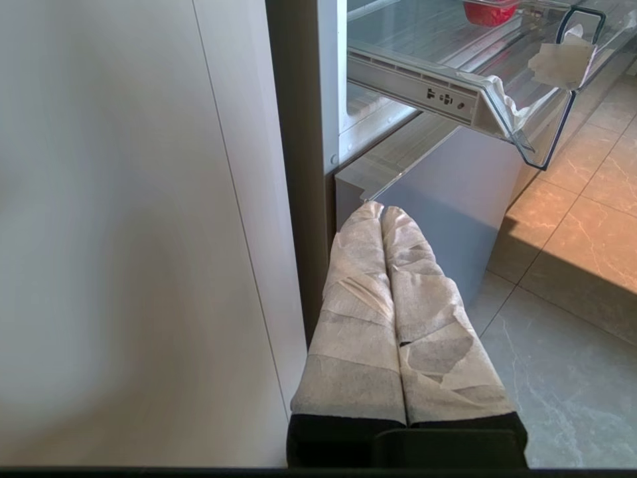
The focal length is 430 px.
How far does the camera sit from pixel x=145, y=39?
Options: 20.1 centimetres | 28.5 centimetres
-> 28.5 centimetres
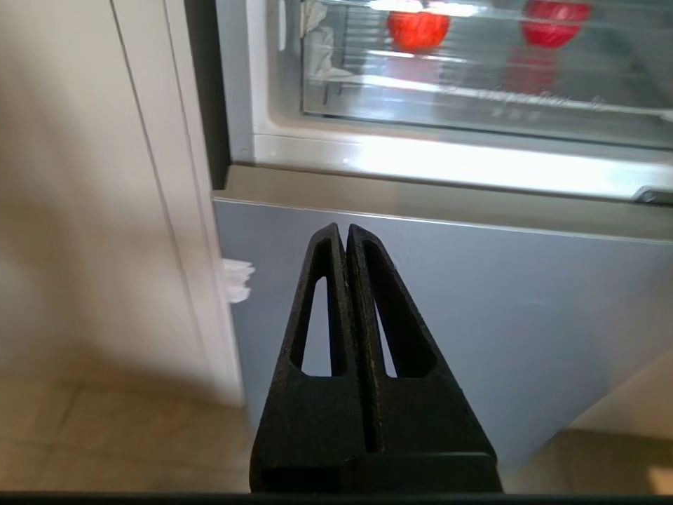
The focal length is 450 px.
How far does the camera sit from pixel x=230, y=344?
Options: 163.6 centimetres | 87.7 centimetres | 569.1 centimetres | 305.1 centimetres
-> 87.7 centimetres
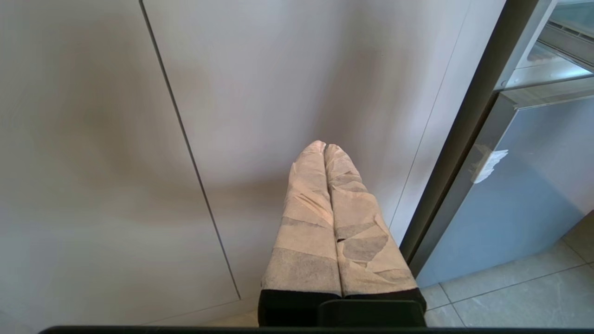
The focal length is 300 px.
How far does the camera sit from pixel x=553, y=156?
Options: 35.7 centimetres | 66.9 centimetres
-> 66.9 centimetres
